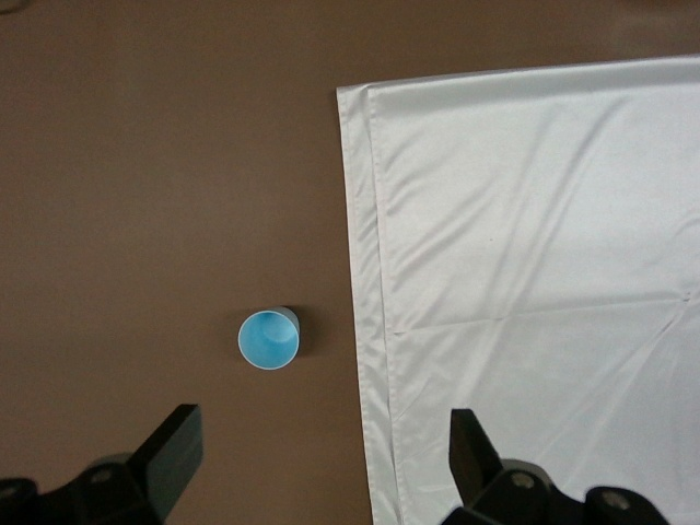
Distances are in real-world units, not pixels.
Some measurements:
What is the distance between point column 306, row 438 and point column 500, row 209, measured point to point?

17.2 in.

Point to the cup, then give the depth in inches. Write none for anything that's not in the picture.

column 269, row 339, 24.3 in

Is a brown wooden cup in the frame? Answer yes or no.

No.

